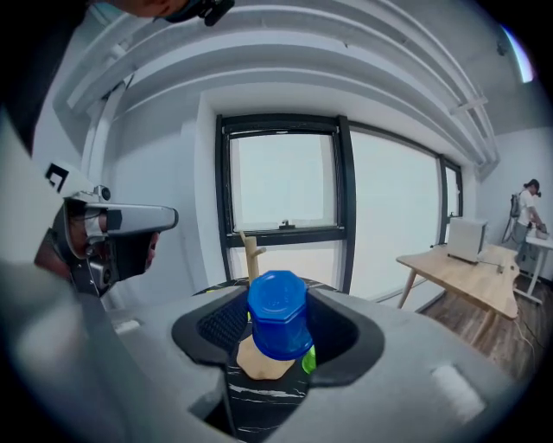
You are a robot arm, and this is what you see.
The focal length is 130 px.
<question>Depth of point (x=178, y=149) from the viewer?</question>
<answer>roughly 20.5 inches</answer>
<question>Find the distance between the blue cup at (x=279, y=314) and the camera.</question>
<answer>roughly 3.2 inches</answer>
<question>In terms of depth, which comes first from the camera: point (x=200, y=112) or point (x=367, y=233)?</question>
<answer>point (x=200, y=112)</answer>
<question>Which has more distance from the camera: point (x=391, y=206) or point (x=289, y=104)?</question>
<answer>point (x=391, y=206)</answer>
<question>how far apart point (x=331, y=165) and the blue cup at (x=279, y=314)</question>
<answer>roughly 42.2 inches</answer>
